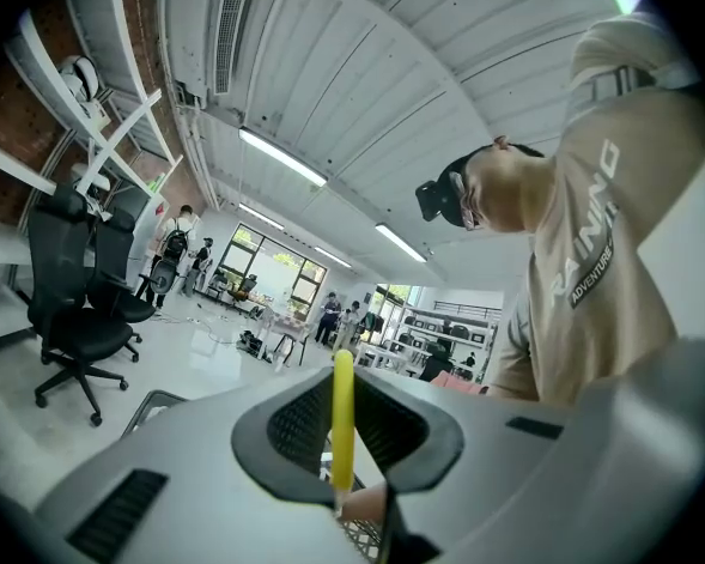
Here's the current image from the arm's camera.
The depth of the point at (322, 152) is 2.1 meters.
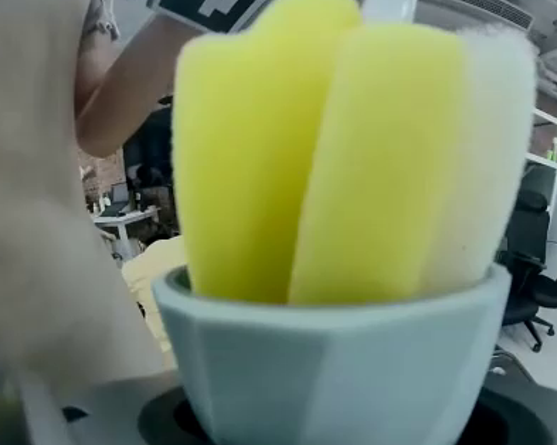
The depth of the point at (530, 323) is 0.8 meters.
